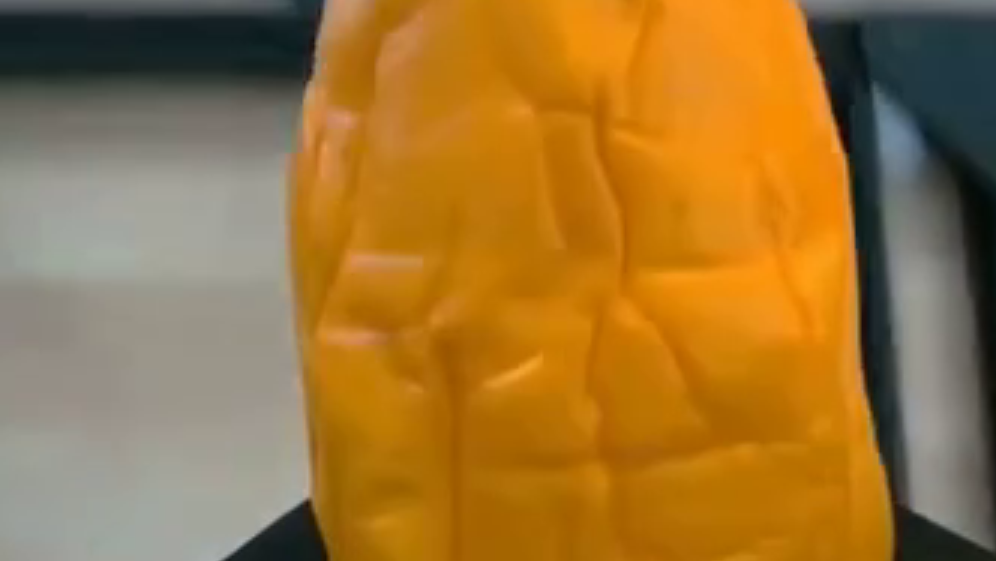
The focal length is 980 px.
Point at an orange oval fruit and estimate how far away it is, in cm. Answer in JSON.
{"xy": [592, 331], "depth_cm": 7.0}
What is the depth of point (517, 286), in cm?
7.0
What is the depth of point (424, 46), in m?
0.070
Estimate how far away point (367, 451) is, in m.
0.073
